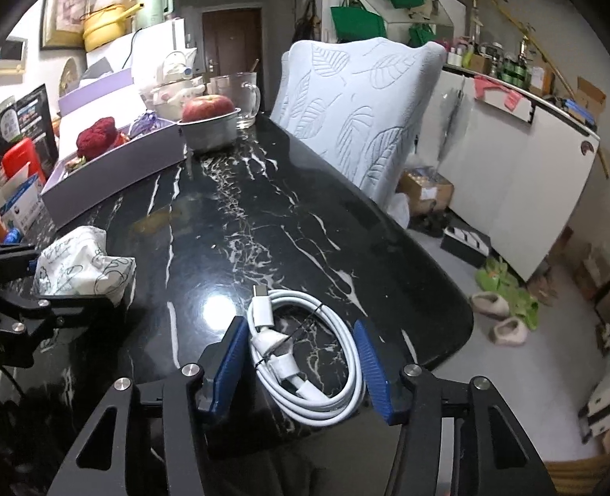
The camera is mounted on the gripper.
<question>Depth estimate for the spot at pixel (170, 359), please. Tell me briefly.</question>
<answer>About 0.109 metres from the camera.</answer>
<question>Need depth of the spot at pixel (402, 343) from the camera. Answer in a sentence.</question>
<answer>I'd say 0.120 metres.</answer>
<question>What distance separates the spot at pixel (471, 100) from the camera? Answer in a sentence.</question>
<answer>That's 0.961 metres.</answer>
